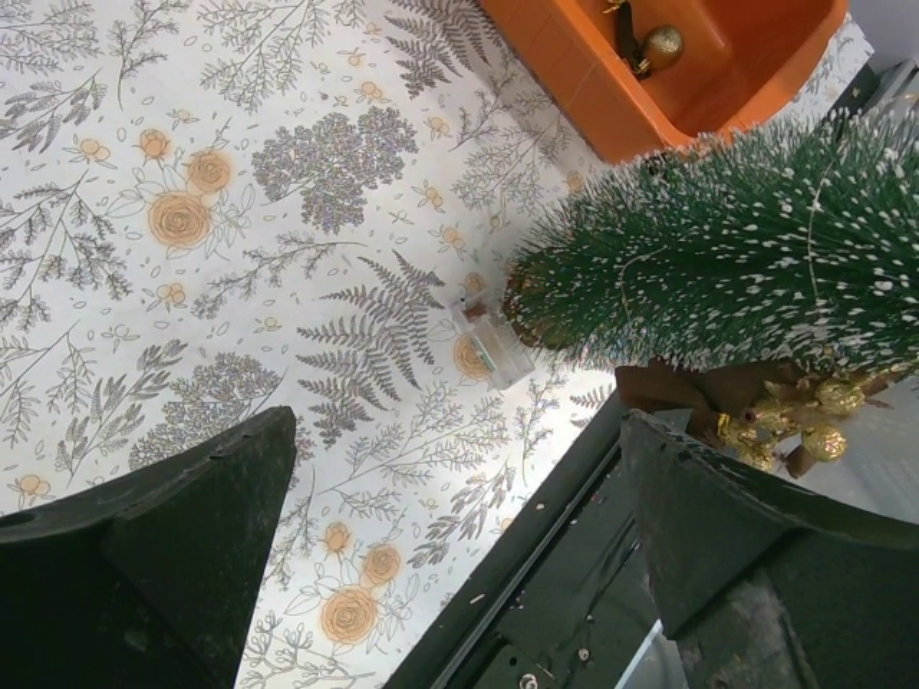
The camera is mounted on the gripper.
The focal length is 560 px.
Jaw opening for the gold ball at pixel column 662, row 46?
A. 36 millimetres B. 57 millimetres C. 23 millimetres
A. 36 millimetres
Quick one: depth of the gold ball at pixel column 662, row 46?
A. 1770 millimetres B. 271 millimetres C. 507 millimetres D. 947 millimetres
C. 507 millimetres
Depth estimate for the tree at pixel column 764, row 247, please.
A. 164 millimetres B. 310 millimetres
A. 164 millimetres
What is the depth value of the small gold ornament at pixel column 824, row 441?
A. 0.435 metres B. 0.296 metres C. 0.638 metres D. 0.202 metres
D. 0.202 metres
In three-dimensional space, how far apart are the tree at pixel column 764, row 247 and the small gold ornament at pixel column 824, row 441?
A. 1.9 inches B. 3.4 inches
B. 3.4 inches
